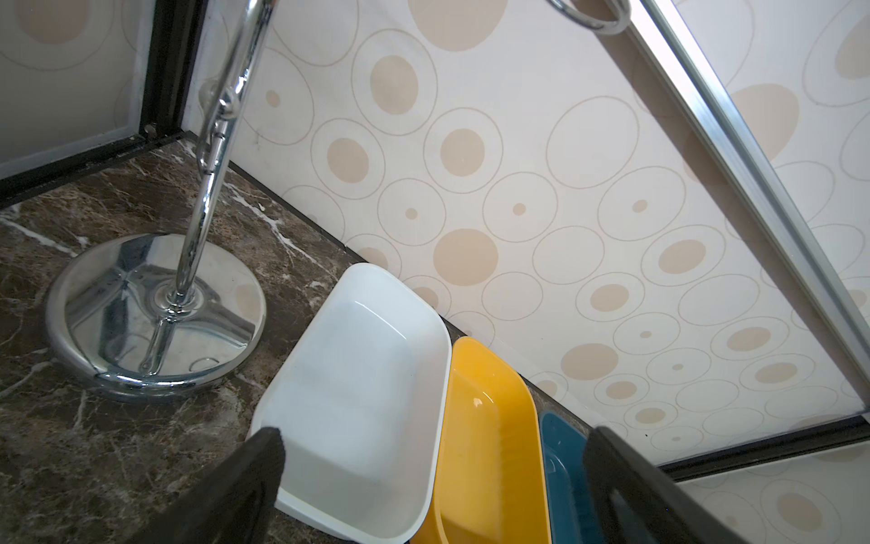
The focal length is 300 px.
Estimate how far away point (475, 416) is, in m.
0.444
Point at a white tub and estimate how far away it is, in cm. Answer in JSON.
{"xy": [351, 401], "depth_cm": 33.5}
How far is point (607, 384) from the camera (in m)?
0.629
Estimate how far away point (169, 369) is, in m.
0.233
